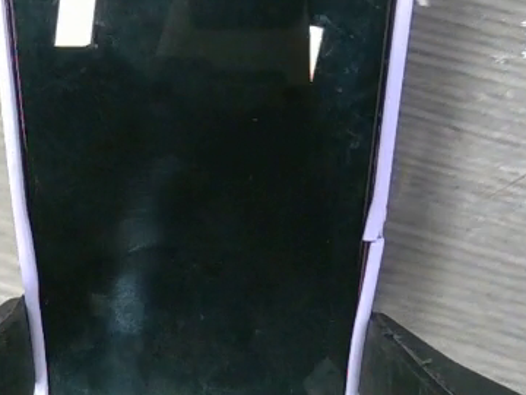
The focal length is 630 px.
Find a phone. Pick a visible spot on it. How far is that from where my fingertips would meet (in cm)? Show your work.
Where the fingertips would meet: pixel (199, 322), depth: about 14.9 cm
Phone: pixel (202, 18), depth: about 11.1 cm
Forward = object depth - fingertip depth = 11.1 - 14.9 = -3.8 cm
Right of the fingertips: about 0.1 cm
Down from the fingertips: about -5.8 cm
Distance = sqrt(forward^2 + right^2 + down^2) = sqrt((-3.8)^2 + 0.1^2 + (-5.8)^2) = 6.9 cm
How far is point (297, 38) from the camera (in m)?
0.11
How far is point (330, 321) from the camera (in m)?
0.14
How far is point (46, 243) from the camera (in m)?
0.13
